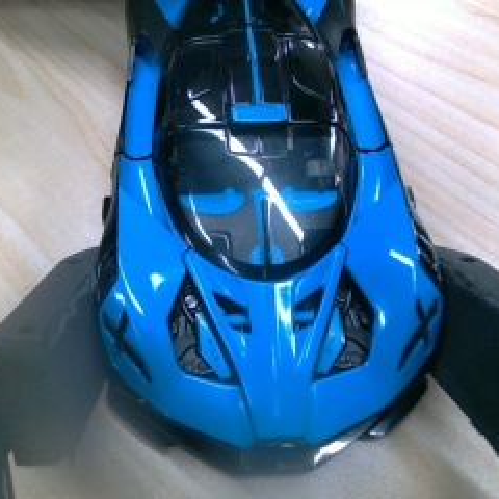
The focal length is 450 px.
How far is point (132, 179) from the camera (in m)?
0.09
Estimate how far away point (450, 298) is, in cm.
7.8
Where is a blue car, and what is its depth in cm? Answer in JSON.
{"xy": [271, 300], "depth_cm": 7.4}
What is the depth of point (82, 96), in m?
0.15
